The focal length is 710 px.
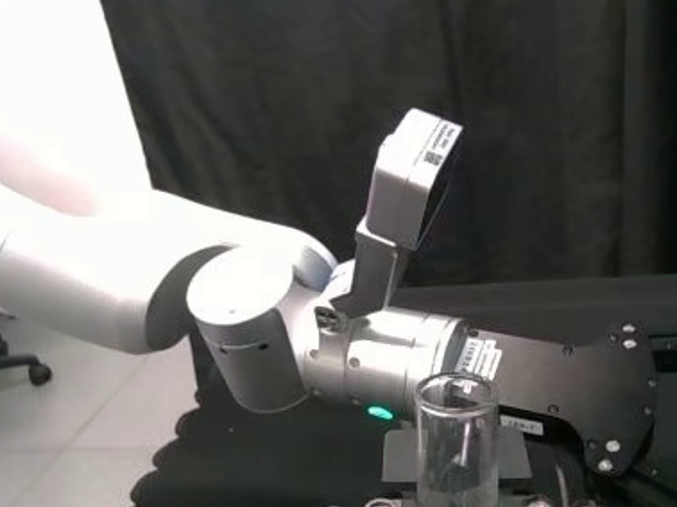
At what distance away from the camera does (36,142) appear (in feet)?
7.396

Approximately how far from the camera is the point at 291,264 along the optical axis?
396 millimetres

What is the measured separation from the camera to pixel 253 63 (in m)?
1.278

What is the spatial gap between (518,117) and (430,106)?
151mm

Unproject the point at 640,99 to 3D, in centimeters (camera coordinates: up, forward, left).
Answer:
(19.9, 86.7, -39.1)

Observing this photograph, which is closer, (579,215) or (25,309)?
(25,309)

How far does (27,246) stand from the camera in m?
0.447

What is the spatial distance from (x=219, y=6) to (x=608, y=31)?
68.3 cm

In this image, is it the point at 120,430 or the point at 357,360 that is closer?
the point at 357,360

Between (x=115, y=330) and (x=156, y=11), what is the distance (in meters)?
1.033

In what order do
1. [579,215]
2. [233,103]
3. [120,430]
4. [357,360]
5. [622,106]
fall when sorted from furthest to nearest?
[120,430] → [233,103] → [579,215] → [622,106] → [357,360]

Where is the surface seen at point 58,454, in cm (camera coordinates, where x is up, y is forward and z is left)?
(-47.9, 180.5, 66.8)

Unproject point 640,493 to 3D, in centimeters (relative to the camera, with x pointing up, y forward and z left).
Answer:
(-10.0, 28.9, -12.6)

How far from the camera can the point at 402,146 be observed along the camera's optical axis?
0.874 feet

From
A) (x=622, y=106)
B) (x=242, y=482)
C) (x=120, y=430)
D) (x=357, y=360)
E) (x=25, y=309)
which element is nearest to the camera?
(x=357, y=360)

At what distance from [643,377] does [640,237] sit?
0.667 metres

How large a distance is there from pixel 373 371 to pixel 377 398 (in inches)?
0.57

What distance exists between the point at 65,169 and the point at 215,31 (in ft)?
3.816

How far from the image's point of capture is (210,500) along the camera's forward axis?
19.21 inches

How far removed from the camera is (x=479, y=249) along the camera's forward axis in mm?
1246

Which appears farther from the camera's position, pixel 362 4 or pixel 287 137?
pixel 287 137

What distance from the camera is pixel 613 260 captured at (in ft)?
3.499

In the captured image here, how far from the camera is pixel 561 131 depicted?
107.9cm
